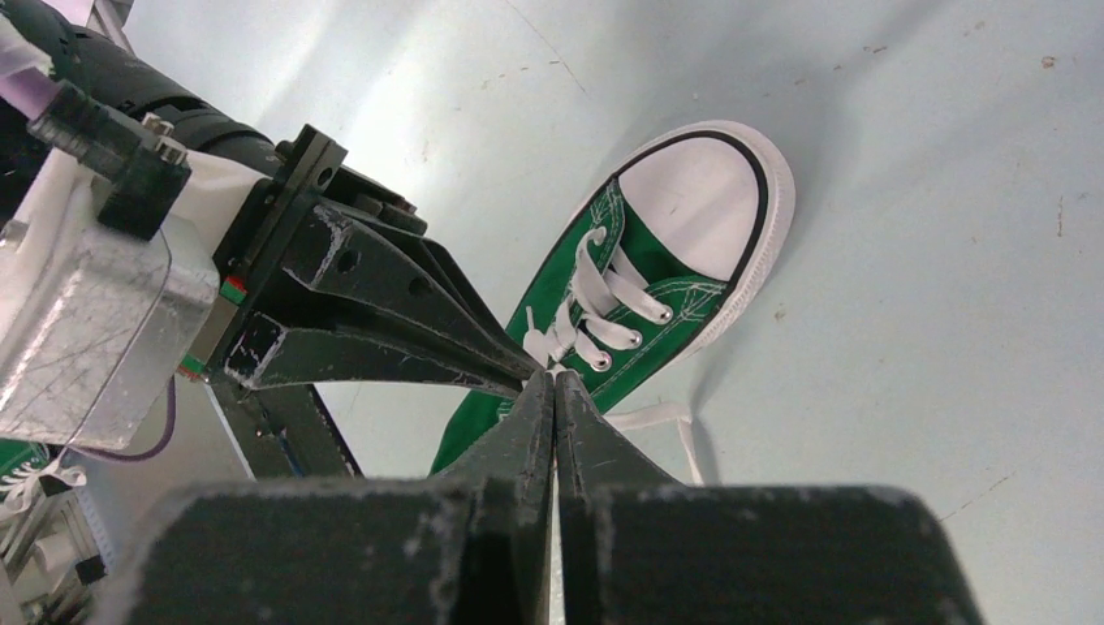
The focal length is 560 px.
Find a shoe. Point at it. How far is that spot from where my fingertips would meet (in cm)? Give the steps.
Where the fingertips would meet: at (553, 381), depth ≈ 14.9 cm
Shoe: at (654, 272), depth ≈ 24.9 cm
Ahead = object depth − fingertip depth = 24.9 − 14.9 = 10.0 cm
Right of the fingertips ≈ 4.4 cm
Down from the fingertips ≈ -3.6 cm
Straight-line distance = √(ahead² + right² + down²) = √(10.0² + 4.4² + (-3.6)²) = 11.5 cm
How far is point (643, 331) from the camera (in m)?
0.25
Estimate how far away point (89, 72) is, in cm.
16.8
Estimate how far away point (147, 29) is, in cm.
50.3
